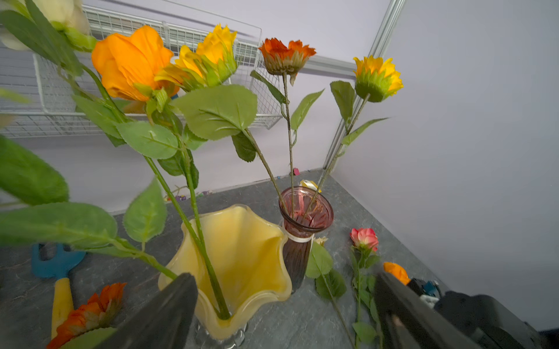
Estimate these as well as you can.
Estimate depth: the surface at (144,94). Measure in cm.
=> 20.1 centimetres.
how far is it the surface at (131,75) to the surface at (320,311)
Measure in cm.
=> 49.1 centimetres.
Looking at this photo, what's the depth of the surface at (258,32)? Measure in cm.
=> 46.7 centimetres.
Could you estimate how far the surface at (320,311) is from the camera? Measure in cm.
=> 42.0 centimetres.
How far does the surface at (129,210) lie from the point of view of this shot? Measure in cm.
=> 16.8 centimetres.
